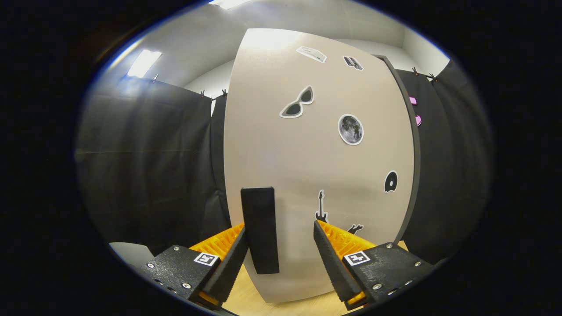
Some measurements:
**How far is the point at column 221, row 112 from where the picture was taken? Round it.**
109 cm

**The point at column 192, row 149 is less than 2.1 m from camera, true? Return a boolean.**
True

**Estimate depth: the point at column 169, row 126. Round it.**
72 cm

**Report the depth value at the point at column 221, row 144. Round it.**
105 cm

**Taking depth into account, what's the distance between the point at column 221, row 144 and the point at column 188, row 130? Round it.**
30 cm

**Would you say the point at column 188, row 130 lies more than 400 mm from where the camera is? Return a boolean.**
True

